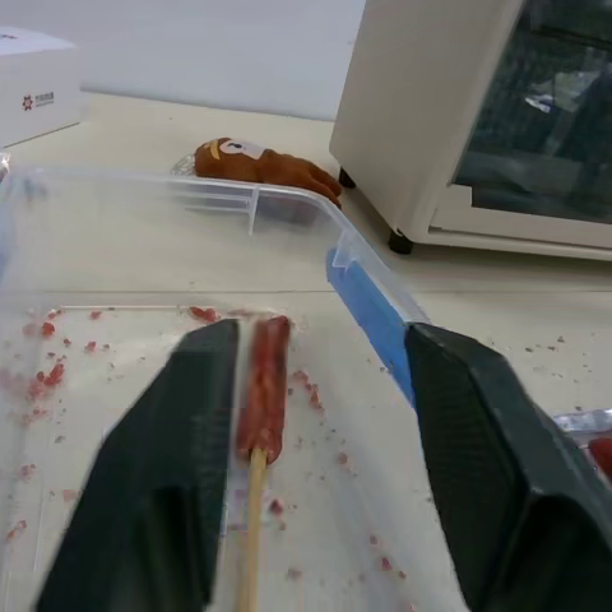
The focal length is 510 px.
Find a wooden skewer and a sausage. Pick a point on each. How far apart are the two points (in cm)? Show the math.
Wooden skewer: pixel (258, 458), depth ≈ 17.8 cm
Sausage: pixel (260, 426), depth ≈ 18.7 cm
Gap in the image plane ≈ 0.9 cm
Depth gap = 18.7 − 17.8 = 0.9 cm
Straight-line distance = √(gap in the image plane² + depth gap²) = √(0.9² + 0.9²) = 1.3 cm
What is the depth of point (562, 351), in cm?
29.5
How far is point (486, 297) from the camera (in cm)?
33.3
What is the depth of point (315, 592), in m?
0.148
